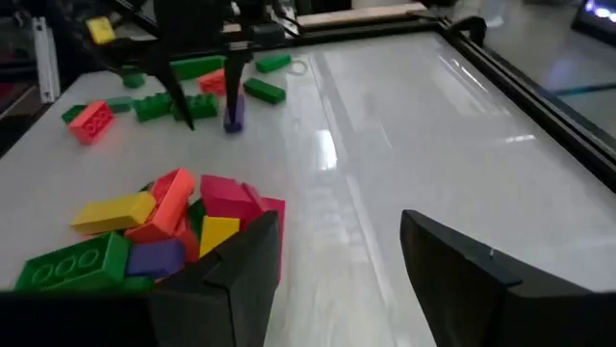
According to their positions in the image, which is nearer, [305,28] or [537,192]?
[537,192]

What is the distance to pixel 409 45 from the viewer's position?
0.600 metres

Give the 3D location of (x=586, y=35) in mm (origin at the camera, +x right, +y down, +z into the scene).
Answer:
(2119, -1054, 2370)

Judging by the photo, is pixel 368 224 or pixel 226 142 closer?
pixel 368 224

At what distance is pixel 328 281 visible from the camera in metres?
0.267

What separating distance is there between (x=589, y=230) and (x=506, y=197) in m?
0.069

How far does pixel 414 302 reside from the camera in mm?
248

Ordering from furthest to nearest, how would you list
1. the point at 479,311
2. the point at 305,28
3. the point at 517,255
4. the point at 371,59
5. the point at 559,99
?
the point at 559,99, the point at 305,28, the point at 371,59, the point at 517,255, the point at 479,311

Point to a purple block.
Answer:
[239,116]

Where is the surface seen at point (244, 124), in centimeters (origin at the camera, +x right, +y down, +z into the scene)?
(-8.7, -7.1, 44.8)

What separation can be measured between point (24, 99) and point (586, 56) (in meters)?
3.000

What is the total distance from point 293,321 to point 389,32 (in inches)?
23.22

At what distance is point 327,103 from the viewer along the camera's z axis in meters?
0.472

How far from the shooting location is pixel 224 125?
0.429 m

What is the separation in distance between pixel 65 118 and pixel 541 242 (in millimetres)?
609

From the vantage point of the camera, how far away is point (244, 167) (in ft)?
1.254

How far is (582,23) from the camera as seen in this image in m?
2.380

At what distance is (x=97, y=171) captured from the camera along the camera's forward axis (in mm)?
399
